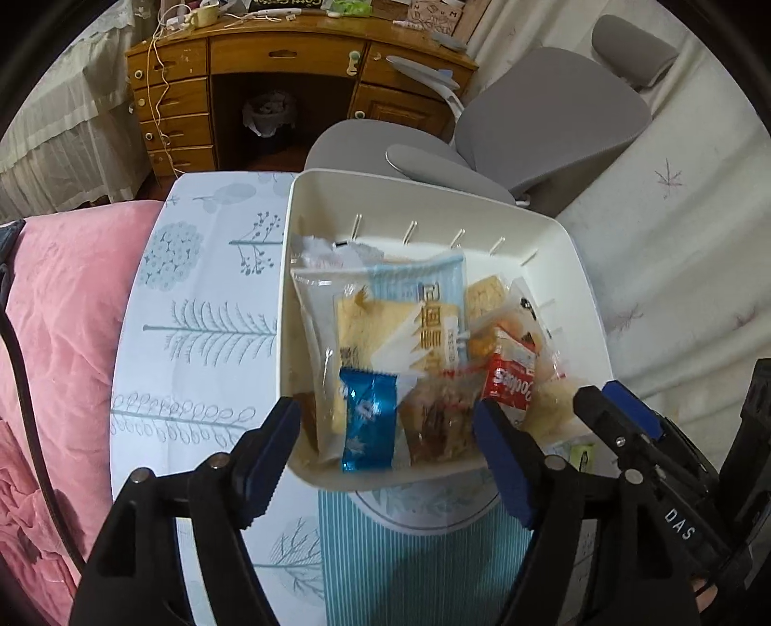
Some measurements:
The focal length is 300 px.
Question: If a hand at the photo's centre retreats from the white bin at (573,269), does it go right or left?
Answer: left

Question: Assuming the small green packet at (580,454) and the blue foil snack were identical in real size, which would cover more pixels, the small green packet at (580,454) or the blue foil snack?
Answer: the blue foil snack

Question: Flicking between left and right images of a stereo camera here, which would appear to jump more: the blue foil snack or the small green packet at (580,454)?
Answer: the blue foil snack

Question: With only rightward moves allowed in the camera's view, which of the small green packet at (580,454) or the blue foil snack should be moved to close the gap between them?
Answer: the blue foil snack

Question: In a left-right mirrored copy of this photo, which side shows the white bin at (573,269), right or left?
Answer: left

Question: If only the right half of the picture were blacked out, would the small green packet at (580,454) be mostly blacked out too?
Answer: yes

